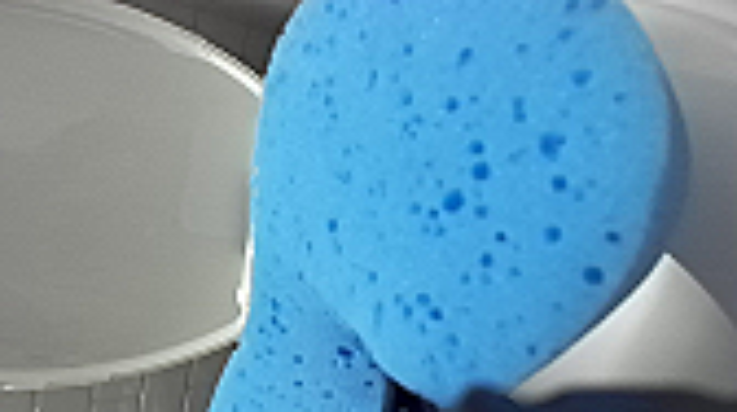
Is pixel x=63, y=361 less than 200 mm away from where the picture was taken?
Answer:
no
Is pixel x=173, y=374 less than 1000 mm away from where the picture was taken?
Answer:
yes
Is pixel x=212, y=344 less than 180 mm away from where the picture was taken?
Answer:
no
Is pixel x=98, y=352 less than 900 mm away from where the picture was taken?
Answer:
yes
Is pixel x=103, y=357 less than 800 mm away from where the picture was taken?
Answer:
yes
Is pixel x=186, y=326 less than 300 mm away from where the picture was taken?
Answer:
no
